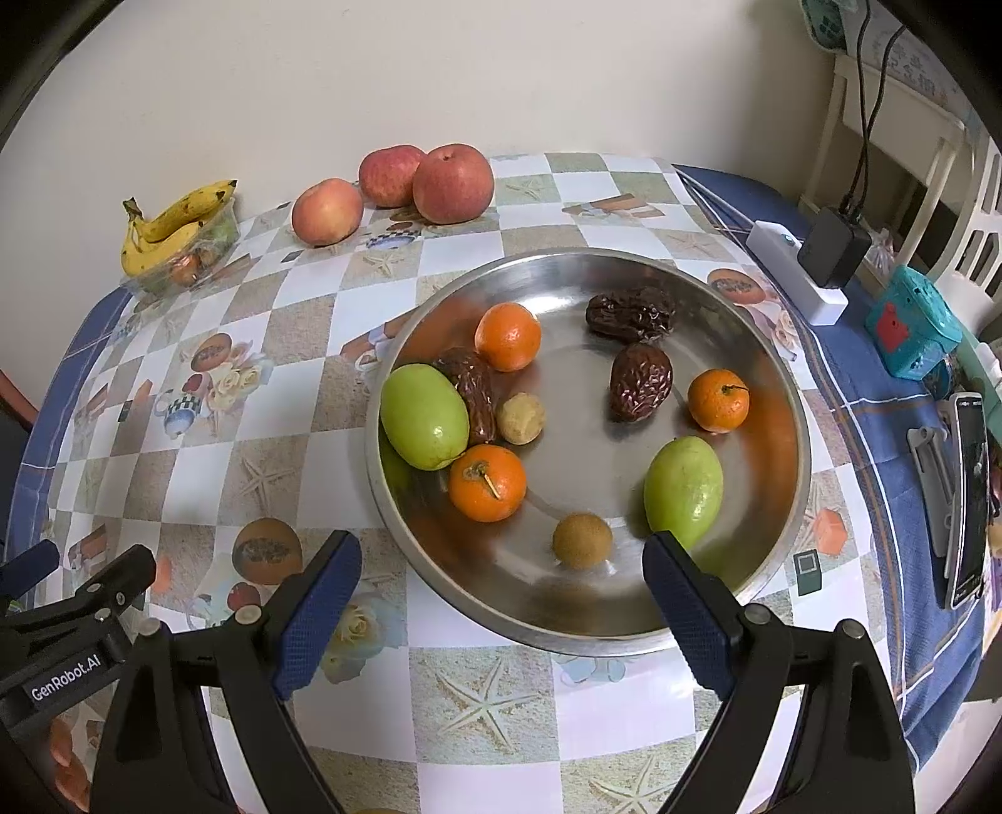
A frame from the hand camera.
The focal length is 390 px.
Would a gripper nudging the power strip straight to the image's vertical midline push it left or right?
left
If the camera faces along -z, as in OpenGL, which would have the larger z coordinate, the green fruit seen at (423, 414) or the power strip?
the green fruit
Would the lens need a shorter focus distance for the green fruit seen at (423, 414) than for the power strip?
yes
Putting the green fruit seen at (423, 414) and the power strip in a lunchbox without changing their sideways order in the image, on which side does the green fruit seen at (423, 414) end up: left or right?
left
